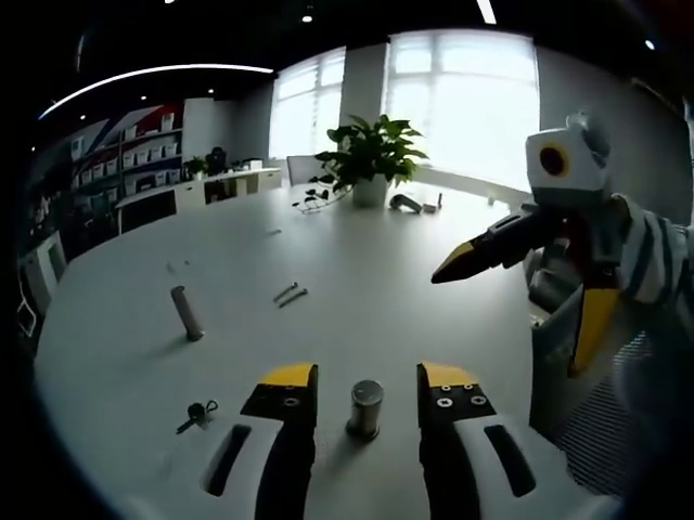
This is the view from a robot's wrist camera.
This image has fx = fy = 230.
Measured from the camera, point (374,120) is 2.33 meters away.
Depth-wise, of point (428,320) and the short upright grey metal pin at (365,407), the nearer is the short upright grey metal pin at (365,407).
In camera coordinates, point (388,412) has a depth of 0.17 meters.
